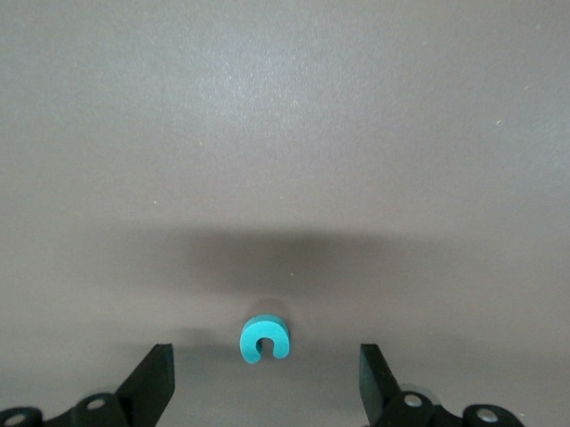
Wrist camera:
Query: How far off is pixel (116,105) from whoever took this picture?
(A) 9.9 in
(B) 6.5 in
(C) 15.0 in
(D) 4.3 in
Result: B
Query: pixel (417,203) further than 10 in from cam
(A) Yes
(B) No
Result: B
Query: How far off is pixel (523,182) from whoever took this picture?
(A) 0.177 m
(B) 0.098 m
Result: A
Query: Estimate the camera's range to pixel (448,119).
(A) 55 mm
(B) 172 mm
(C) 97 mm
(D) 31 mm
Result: B
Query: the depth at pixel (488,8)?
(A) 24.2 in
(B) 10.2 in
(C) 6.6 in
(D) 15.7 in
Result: C
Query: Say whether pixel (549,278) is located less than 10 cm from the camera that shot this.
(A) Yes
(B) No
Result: B
